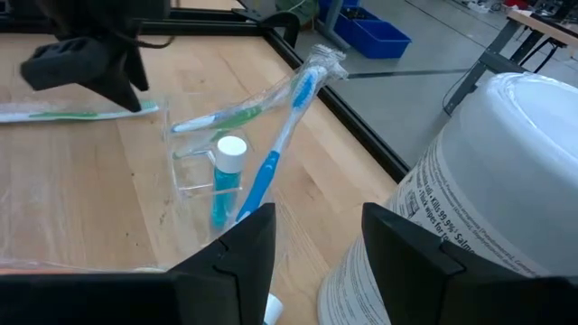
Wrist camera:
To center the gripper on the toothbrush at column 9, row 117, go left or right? left
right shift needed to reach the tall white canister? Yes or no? Yes.
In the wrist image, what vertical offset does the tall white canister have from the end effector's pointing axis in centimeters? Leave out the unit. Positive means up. 1.2
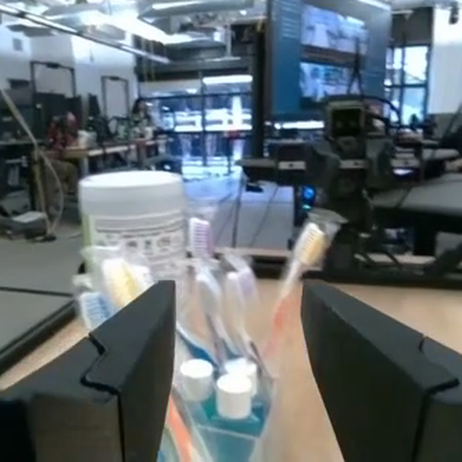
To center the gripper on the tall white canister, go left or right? left
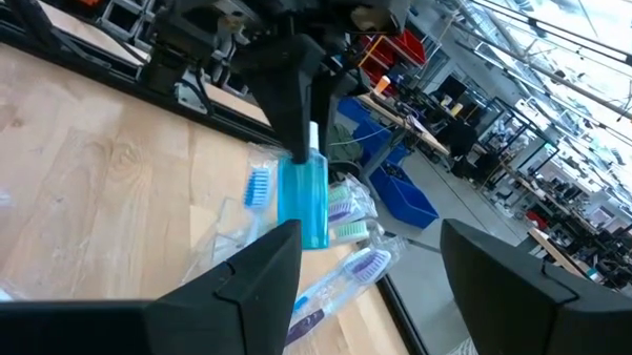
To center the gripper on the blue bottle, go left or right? left
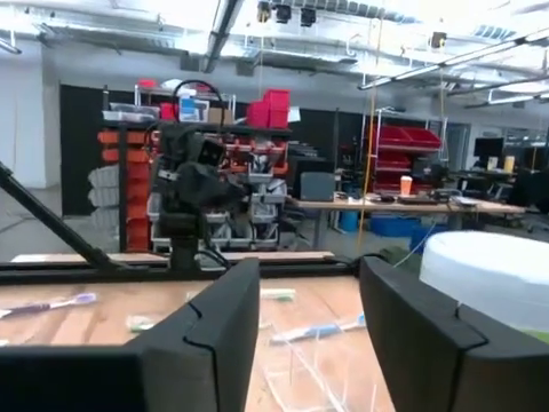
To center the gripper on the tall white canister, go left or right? right
